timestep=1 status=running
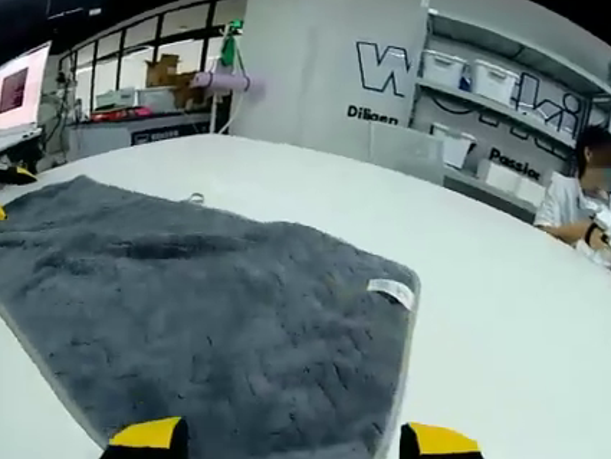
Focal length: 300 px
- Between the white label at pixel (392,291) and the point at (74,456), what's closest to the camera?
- The point at (74,456).
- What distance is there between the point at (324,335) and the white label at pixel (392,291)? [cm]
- 12 cm.
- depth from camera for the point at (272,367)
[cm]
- 19 cm.
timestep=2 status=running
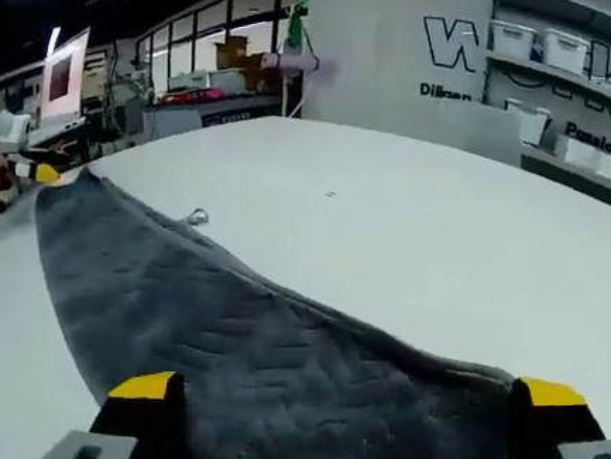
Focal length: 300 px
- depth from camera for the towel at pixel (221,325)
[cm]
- 19 cm.
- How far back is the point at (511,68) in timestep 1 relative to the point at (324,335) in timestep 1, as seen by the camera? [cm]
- 179 cm.
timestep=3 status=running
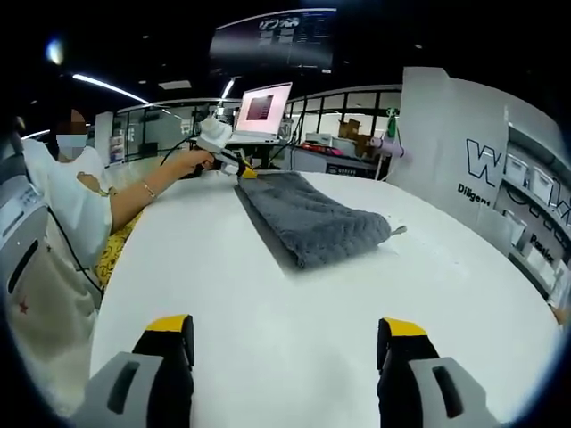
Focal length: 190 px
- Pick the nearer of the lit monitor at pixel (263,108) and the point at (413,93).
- The lit monitor at pixel (263,108).
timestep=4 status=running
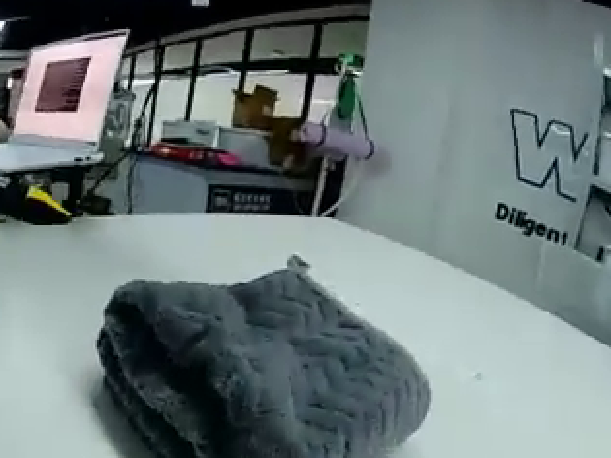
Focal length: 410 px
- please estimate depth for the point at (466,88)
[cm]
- 264 cm.
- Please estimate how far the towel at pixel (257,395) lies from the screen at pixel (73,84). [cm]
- 74 cm.
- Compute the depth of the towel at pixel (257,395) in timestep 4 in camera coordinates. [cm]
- 19 cm.
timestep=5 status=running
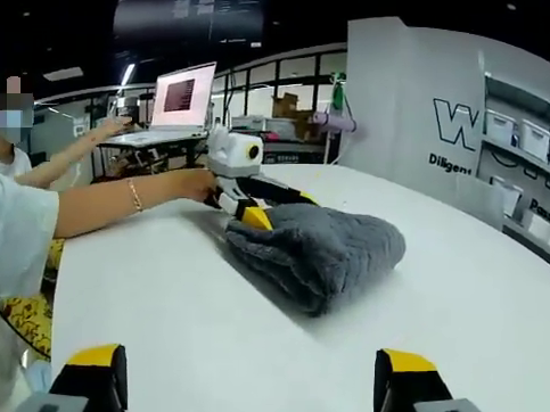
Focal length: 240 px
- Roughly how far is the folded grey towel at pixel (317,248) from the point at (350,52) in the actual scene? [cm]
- 329 cm.
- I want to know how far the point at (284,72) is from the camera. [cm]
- 423 cm.
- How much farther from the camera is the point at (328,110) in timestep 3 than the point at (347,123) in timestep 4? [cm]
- 167 cm.
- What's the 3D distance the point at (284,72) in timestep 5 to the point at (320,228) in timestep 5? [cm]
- 481 cm.
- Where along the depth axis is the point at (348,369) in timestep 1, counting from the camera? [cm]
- 20 cm.
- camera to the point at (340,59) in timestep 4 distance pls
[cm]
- 383 cm.
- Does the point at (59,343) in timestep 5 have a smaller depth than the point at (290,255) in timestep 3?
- Yes.
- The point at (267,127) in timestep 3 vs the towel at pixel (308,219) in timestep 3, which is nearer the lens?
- The towel at pixel (308,219) in timestep 3.
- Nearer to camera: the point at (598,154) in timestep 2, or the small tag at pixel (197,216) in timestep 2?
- The small tag at pixel (197,216) in timestep 2.
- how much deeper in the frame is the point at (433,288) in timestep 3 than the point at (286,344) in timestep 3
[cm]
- 8 cm.
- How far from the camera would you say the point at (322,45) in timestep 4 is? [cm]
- 394 cm.
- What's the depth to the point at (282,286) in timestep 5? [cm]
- 23 cm.
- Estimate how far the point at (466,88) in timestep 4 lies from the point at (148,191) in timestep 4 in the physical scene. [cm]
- 234 cm.
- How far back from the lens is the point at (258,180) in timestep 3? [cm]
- 45 cm.
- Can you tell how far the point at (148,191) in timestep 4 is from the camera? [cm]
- 263 cm.
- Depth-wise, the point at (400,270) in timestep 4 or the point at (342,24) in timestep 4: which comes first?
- The point at (400,270) in timestep 4.
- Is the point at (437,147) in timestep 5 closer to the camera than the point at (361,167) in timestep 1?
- No.
